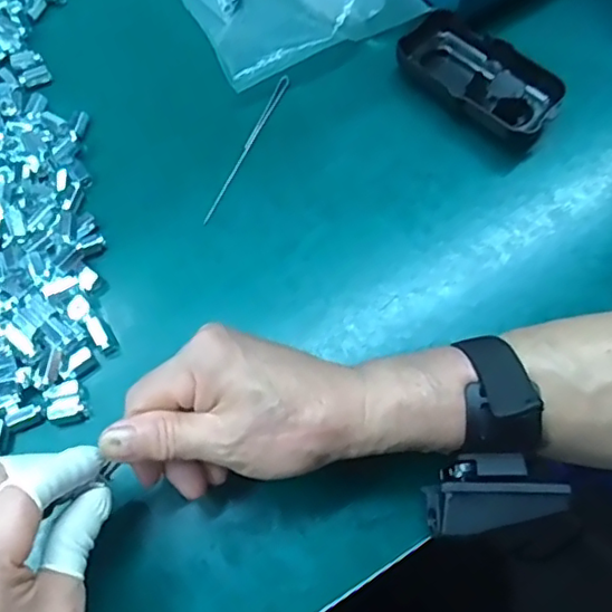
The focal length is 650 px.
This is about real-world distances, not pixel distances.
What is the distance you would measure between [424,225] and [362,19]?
0.17m

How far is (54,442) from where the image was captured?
38.4cm

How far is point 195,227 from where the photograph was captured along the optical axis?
1.410 feet

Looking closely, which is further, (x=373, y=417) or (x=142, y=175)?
(x=142, y=175)

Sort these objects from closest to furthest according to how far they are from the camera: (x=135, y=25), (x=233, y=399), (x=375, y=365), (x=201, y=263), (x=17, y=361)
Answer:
(x=233, y=399) < (x=375, y=365) < (x=17, y=361) < (x=201, y=263) < (x=135, y=25)

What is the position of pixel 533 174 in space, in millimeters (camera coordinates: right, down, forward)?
(148, -86, 439)

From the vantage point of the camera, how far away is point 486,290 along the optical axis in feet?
1.34

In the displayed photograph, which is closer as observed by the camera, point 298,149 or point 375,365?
point 375,365

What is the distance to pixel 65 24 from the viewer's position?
49.5cm

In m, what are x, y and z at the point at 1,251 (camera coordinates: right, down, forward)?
(-0.188, -0.033, 0.397)

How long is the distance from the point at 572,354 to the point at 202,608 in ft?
0.76

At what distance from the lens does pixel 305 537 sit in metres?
0.36

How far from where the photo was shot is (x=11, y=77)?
46.3 cm

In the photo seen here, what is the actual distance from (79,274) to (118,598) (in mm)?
193

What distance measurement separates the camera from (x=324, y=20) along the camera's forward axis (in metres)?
0.47

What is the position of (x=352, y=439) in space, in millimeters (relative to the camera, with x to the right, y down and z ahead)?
(22, 64, 310)

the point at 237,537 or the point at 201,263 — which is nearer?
the point at 237,537

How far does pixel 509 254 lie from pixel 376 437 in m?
0.17

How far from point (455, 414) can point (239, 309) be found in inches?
6.15

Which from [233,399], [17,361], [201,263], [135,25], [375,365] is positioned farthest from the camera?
[135,25]

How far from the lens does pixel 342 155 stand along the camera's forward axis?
442 millimetres

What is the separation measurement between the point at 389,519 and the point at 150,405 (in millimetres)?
146

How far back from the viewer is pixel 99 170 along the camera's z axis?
1.466 feet
